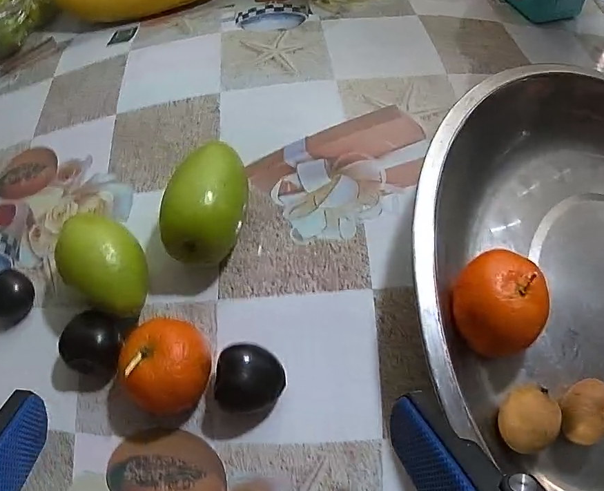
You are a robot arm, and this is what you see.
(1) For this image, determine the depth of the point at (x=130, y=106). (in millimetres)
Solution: 234 mm
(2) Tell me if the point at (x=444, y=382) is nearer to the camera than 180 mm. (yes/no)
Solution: yes
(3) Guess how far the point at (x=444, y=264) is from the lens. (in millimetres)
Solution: 153 mm
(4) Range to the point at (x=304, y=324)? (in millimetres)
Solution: 171 mm
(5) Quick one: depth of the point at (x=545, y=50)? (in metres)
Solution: 0.235 m
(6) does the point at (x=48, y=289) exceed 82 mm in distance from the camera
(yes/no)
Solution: yes
